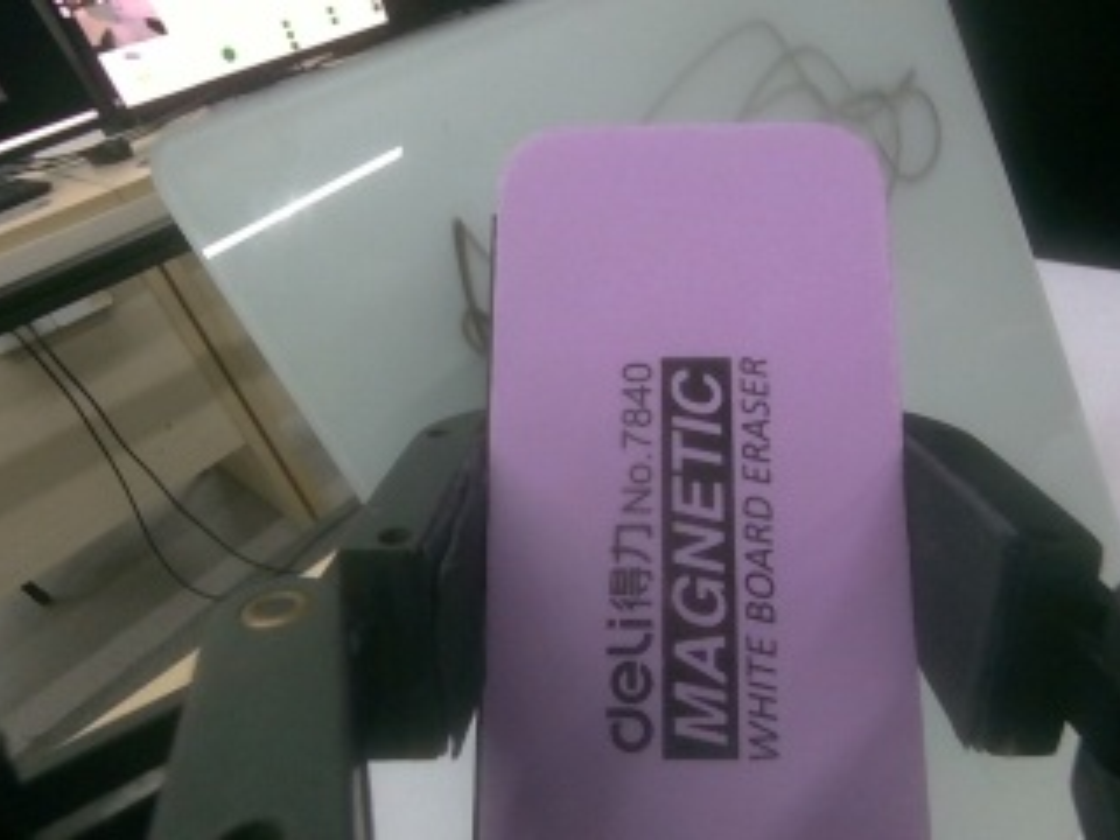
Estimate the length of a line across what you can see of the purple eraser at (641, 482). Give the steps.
True span: about 4.8 cm
Endpoints: (491, 482), (901, 482)
Apparent span = 901 - 491 = 410 px
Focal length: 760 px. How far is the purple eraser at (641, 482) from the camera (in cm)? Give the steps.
Depth = focal length * true span / apparent span = 760 * 4.8 / 410 = 8.9 cm
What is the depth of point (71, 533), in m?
1.305
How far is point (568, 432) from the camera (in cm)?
8.9
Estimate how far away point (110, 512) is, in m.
1.342
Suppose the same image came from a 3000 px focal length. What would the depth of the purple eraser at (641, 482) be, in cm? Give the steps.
Depth = focal length * true span / apparent span = 3000 * 4.8 / 410 = 35.1 cm
